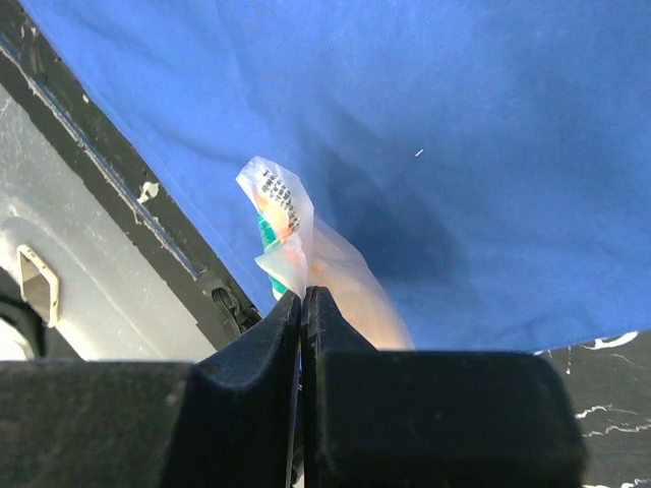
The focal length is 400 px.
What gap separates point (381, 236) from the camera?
222mm

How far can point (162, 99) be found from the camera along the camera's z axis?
0.862 feet

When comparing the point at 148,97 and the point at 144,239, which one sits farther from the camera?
the point at 144,239

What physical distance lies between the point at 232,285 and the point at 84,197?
0.202 meters

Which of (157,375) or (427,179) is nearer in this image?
(157,375)

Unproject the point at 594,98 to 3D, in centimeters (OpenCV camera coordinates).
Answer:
(9.6, -5.4, 14.1)

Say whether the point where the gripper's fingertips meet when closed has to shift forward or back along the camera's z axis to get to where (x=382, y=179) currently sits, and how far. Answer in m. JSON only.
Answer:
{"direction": "forward", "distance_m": 0.055}

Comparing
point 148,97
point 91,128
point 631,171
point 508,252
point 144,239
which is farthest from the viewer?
point 144,239

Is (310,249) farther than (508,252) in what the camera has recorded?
No

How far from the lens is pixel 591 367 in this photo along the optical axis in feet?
0.659

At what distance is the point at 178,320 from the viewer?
1.401 ft

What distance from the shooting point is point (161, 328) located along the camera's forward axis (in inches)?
18.26

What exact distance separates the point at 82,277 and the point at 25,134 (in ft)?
0.633

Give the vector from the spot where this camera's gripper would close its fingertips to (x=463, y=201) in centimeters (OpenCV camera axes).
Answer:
(7.2, -3.8, 3.7)

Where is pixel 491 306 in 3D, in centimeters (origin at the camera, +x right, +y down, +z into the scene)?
(8.5, 3.0, 20.5)

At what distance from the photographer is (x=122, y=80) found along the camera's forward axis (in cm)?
27.3

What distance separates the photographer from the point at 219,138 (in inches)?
9.98

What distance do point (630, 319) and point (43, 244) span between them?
64.5cm

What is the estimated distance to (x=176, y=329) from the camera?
0.441 m

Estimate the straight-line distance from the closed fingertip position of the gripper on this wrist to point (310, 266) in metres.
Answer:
0.012

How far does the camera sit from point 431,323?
23.3 cm

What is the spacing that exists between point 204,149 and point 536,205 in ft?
0.659

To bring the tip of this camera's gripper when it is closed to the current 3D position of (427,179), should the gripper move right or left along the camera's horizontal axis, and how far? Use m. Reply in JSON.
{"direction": "right", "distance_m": 0.057}

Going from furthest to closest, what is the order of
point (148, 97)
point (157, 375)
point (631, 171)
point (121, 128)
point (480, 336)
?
1. point (121, 128)
2. point (148, 97)
3. point (480, 336)
4. point (631, 171)
5. point (157, 375)

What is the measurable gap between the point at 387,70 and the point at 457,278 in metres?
0.108

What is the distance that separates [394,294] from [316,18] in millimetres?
150

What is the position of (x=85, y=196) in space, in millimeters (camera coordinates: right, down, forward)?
(-245, -52, 404)
